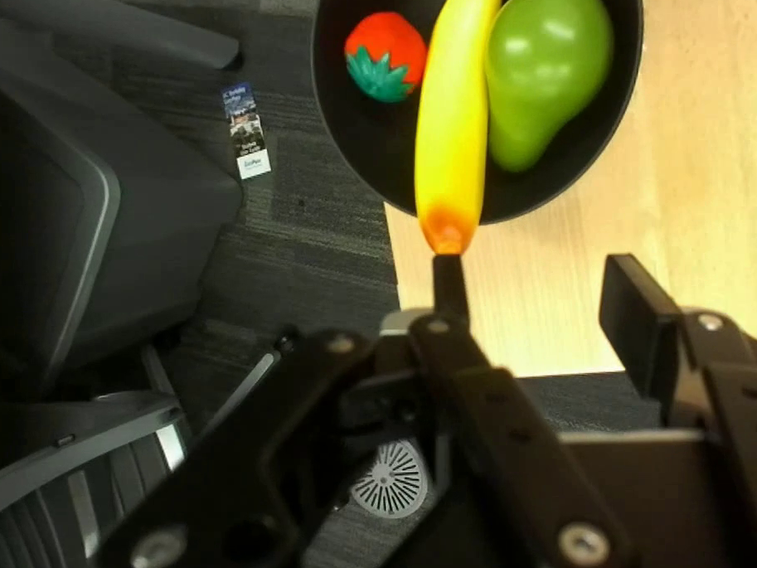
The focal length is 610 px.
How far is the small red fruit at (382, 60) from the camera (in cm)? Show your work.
Physical size ~ 4.6 cm
Endpoints: (357, 86), (415, 28)
Size in pixels = sqrt((415 - 357)**2 + (86 - 28)**2) = 82 px
Depth = focal length * physical size / size in pixels = 610 * 4.6 / 82 = 34.2 cm
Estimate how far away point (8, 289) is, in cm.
114.1
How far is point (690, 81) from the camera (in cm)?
32.7
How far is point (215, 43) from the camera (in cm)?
128.8
